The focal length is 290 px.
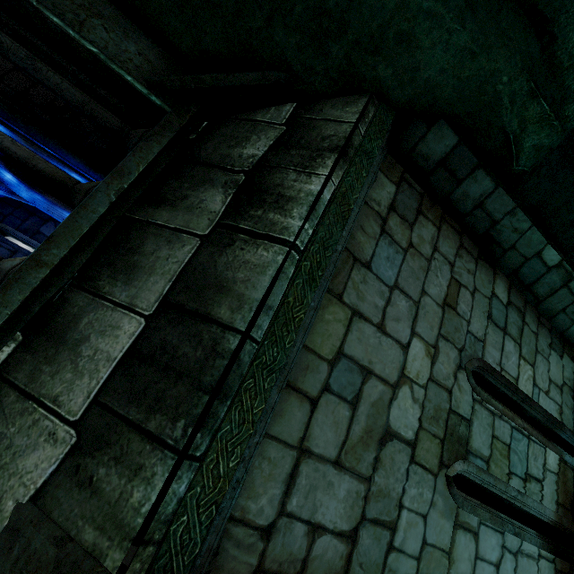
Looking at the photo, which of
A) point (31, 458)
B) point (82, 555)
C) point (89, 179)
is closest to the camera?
point (82, 555)

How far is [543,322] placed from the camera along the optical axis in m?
3.70

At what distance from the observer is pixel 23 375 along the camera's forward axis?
1.63 m

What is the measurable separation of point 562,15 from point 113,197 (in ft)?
12.1

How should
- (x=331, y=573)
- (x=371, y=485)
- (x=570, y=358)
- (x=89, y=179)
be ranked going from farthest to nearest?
(x=89, y=179) > (x=570, y=358) > (x=371, y=485) > (x=331, y=573)

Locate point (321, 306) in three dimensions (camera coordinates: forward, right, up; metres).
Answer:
(2.10, 0.25, -0.14)

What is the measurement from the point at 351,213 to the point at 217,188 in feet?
3.33

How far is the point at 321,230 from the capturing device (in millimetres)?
1967

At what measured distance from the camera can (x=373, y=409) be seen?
2160mm

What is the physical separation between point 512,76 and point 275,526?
3662 millimetres

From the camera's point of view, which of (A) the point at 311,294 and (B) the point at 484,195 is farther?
(B) the point at 484,195

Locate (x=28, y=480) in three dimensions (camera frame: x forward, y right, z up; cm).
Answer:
(135, -122, -91)

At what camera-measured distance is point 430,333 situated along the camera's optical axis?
8.59 ft

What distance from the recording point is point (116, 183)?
6.95 ft

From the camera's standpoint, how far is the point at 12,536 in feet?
4.09

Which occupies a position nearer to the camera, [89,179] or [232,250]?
[232,250]

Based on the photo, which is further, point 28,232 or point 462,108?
point 28,232

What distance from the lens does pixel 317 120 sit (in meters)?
2.40

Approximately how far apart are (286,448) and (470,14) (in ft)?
10.6

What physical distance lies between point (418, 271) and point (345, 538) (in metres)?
2.15

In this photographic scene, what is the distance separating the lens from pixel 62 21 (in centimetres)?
217

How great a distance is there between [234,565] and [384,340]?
5.59ft

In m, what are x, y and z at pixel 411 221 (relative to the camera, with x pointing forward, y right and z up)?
(2.79, 1.21, 0.64)
